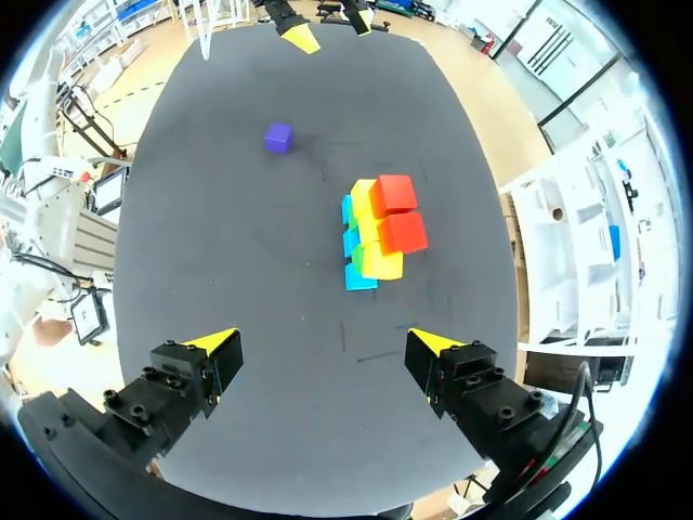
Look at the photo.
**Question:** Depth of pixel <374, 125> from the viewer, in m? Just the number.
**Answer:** 0.336

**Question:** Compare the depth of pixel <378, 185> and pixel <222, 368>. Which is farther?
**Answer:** pixel <378, 185>

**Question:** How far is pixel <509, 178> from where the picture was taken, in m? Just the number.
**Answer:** 1.354

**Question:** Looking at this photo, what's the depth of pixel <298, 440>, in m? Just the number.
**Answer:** 0.230

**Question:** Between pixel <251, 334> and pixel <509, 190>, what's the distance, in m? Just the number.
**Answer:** 1.721

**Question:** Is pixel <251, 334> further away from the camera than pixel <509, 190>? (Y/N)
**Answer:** N

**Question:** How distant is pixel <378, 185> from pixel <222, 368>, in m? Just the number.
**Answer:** 0.173

